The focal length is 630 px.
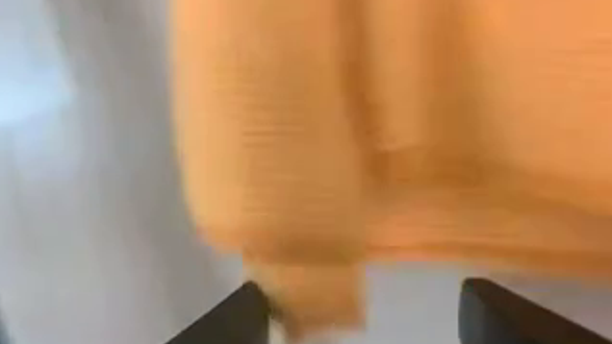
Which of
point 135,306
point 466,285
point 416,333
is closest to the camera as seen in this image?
point 466,285

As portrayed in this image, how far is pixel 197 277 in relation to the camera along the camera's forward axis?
0.160m

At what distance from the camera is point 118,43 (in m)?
0.154

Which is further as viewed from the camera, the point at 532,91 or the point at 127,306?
the point at 127,306

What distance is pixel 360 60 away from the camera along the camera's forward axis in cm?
11.6

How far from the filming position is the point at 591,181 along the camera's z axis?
113 millimetres

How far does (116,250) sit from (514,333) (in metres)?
0.115

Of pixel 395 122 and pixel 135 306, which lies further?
pixel 135 306

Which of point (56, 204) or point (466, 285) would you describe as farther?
point (56, 204)

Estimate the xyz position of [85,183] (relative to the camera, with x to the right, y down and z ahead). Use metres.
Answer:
(-0.059, 0.003, 0.166)

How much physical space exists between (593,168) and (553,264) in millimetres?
20

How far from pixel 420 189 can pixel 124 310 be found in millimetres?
93

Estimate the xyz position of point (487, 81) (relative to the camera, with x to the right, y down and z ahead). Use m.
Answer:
(0.033, -0.016, 0.115)

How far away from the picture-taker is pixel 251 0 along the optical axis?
0.111 m

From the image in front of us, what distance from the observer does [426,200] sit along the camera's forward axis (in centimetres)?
12.2

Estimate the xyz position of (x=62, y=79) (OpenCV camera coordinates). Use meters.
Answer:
(-0.063, -0.024, 0.162)

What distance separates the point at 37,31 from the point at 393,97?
99mm

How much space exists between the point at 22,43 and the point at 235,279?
0.083 metres

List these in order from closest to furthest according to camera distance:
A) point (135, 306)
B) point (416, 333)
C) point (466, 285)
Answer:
1. point (466, 285)
2. point (416, 333)
3. point (135, 306)

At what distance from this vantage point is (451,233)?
12.2 cm

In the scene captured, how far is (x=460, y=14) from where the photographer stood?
0.114m

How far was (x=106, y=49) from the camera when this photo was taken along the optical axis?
0.510ft
